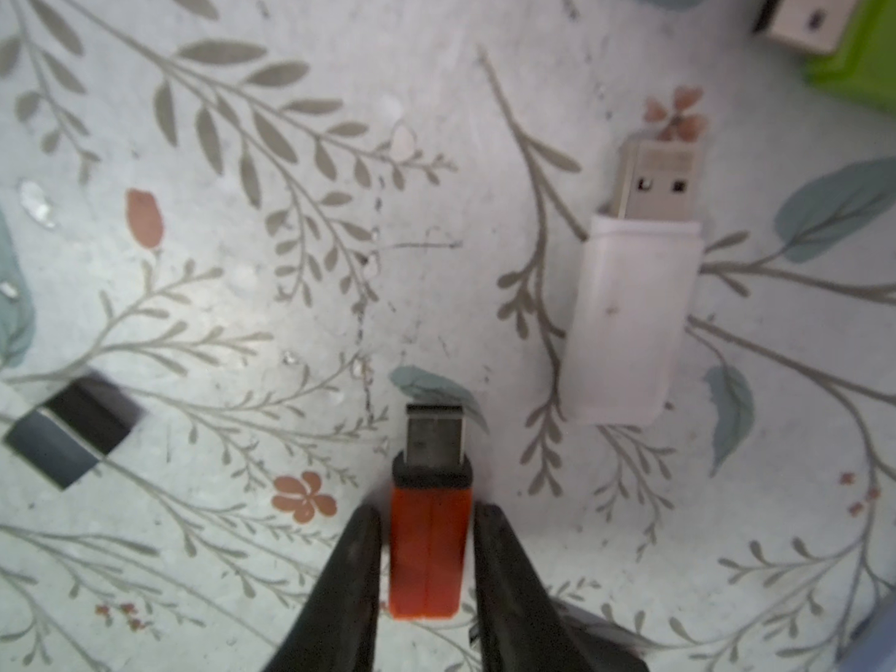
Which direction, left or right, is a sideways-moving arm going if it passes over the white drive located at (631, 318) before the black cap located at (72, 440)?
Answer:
Left
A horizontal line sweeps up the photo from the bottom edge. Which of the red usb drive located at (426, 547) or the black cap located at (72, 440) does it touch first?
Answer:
The red usb drive
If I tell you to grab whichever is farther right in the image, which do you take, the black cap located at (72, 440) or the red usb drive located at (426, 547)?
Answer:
The red usb drive
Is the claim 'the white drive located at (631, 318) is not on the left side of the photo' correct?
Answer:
Yes
